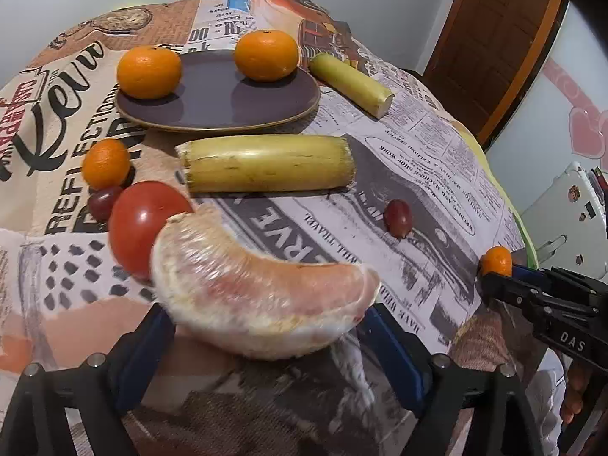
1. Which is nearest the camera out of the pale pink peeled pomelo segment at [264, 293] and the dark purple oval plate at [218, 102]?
the pale pink peeled pomelo segment
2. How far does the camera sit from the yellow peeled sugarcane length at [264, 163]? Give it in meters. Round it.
0.15 m
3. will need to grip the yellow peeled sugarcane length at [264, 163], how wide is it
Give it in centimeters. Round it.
4 cm
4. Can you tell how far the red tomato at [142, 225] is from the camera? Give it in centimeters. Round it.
10 cm
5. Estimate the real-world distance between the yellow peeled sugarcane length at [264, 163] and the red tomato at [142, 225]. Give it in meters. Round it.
0.08 m
